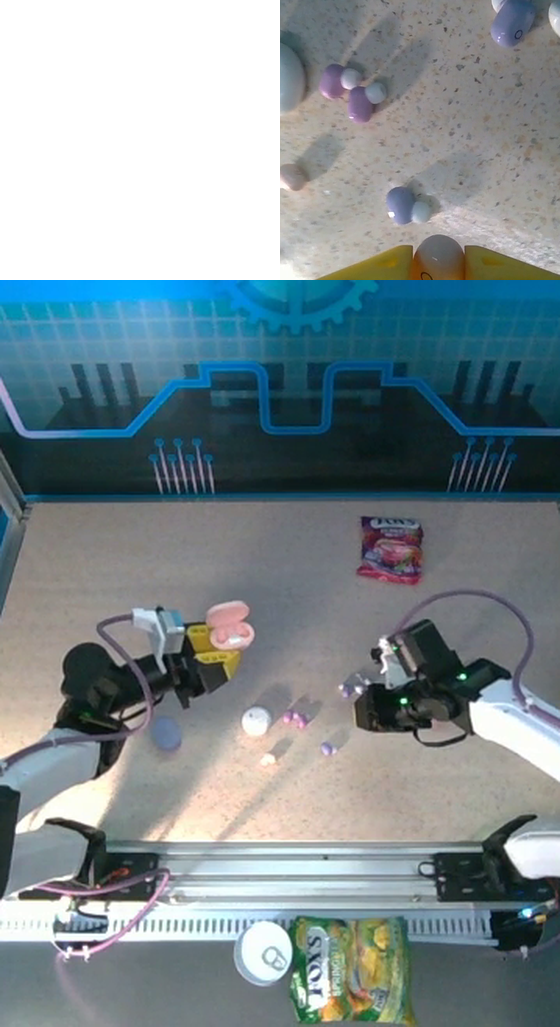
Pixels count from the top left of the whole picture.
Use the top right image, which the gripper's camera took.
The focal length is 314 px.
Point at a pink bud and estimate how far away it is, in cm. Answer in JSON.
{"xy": [290, 177], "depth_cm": 21.3}
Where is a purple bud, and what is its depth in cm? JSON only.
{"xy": [400, 203], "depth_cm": 17.5}
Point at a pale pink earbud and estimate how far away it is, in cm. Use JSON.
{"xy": [437, 266], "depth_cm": 8.5}
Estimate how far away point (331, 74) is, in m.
0.18
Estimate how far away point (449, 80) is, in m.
0.17
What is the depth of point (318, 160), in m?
0.21
